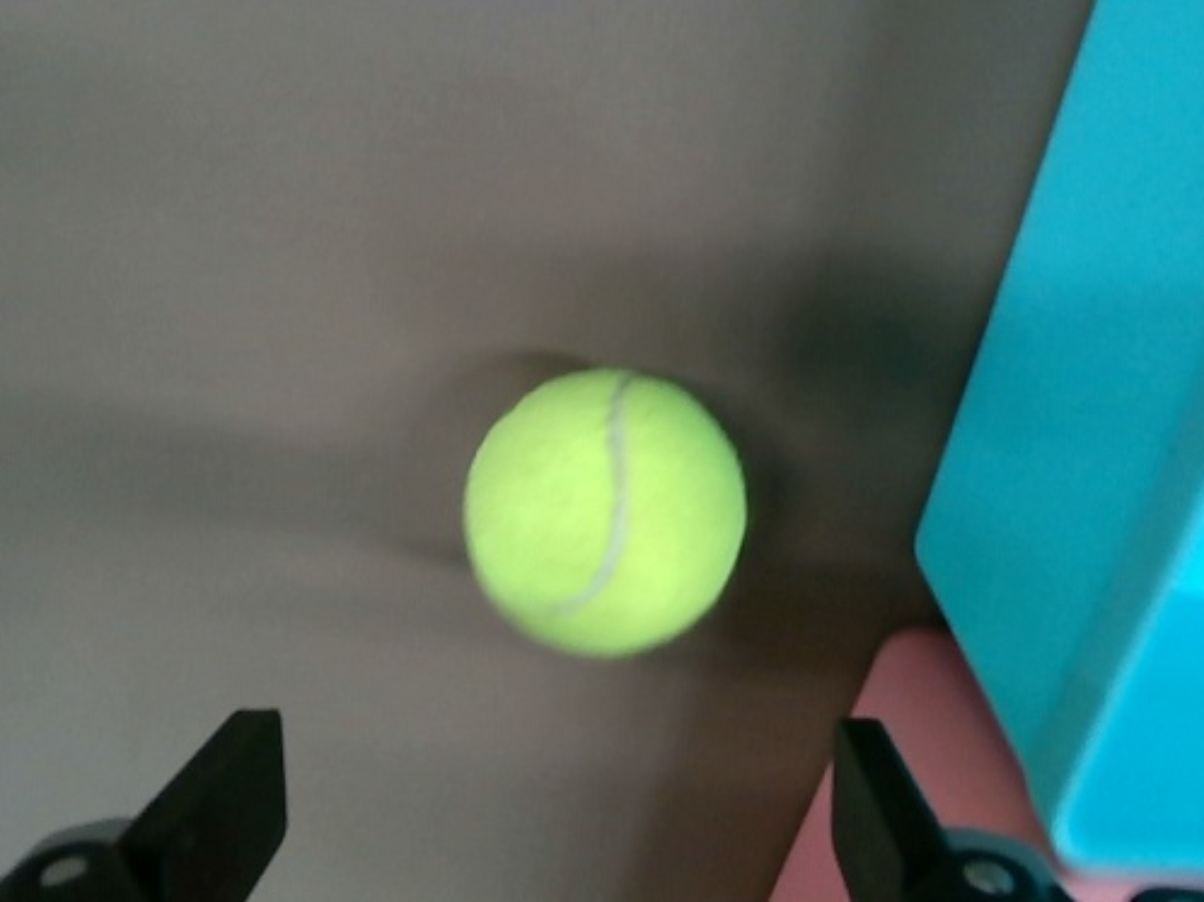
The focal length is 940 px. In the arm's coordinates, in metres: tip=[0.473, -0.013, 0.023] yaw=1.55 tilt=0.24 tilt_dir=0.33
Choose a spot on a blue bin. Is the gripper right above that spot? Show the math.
Blue bin: pixel (1156, 538)
Where the gripper would land: (560, 632)
Offset right in the image ≈ 0.099 m
Offset up in the image ≈ 0.036 m
Image right, in the arm's axes = (cos(yaw), sin(yaw)) = (cos(1.55), sin(1.55)) = (0.021, 1.000)
Image up, in the arm's axes = (-sin(yaw), cos(yaw)) = (-1.000, 0.021)
Move = offset right × image right + offset up × image up = 0.099 × (0.021, 1.000) + 0.036 × (-1.000, 0.021) = (-0.034, 0.100) m
New position = tip + move = (0.473, -0.013) + (-0.034, 0.100) = (0.439, 0.087) m
Length of the move = √((-0.034)² + 0.100²) = 0.106 m
Lined up (within 0.02 m)? 0.106 ≥ 0.02, so no
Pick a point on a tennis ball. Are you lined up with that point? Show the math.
Tennis ball: pixel (608, 487)
Where the gripper would land: (560, 632)
Offset right in the image ≈ 0.011 m
Offset up in the image ≈ 0.032 m
Image right, in the arm's axes = (cos(yaw), sin(yaw)) = (cos(1.55), sin(1.55)) = (0.021, 1.000)
Image up, in the arm's axes = (-sin(yaw), cos(yaw)) = (-1.000, 0.021)
Move = offset right × image right + offset up × image up = 0.011 × (0.021, 1.000) + 0.032 × (-1.000, 0.021) = (-0.032, 0.012) m
New position = tip + move = (0.473, -0.013) + (-0.032, 0.012) = (0.441, -0.001) m
Length of the move = √((-0.032)² + 0.012²) = 0.034 m
Lined up (within 0.02 m)? 0.034 ≥ 0.02, so no
